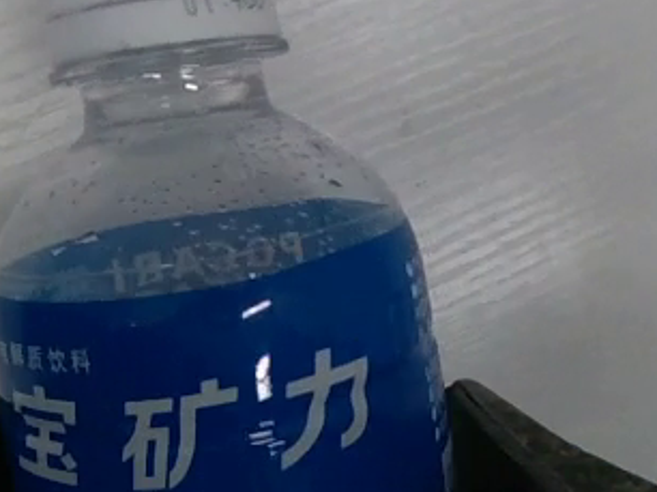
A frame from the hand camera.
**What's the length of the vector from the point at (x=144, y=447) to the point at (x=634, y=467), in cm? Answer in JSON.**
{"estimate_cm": 11.7}

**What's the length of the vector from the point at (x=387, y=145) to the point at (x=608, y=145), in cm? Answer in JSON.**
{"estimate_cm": 4.1}

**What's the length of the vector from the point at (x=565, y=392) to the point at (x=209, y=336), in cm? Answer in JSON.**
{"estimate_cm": 9.7}

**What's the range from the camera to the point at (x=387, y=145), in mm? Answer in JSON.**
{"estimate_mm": 146}

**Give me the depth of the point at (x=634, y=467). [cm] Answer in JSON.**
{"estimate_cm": 16.9}

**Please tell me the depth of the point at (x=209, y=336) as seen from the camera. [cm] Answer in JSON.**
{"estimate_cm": 8.7}

